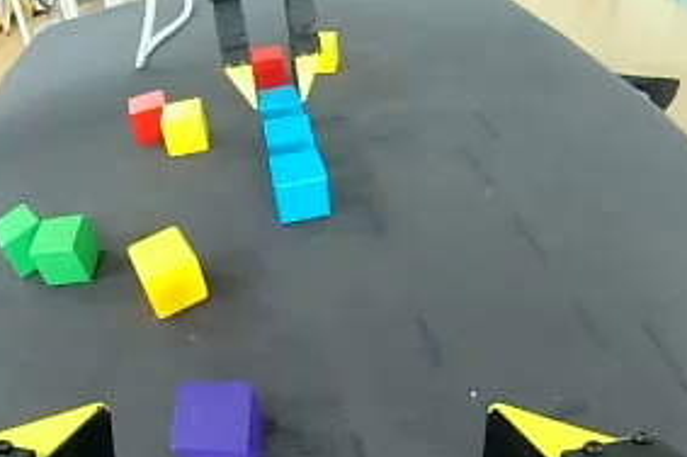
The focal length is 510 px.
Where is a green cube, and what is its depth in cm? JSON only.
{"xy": [66, 249], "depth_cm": 26.4}
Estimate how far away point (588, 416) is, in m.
0.20
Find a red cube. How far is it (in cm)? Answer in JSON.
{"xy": [146, 105], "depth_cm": 38.1}
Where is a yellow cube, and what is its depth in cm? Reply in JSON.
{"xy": [163, 261], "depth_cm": 24.8}
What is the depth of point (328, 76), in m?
0.45
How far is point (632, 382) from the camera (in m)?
0.20
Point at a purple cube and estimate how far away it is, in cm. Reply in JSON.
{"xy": [217, 426], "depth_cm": 18.0}
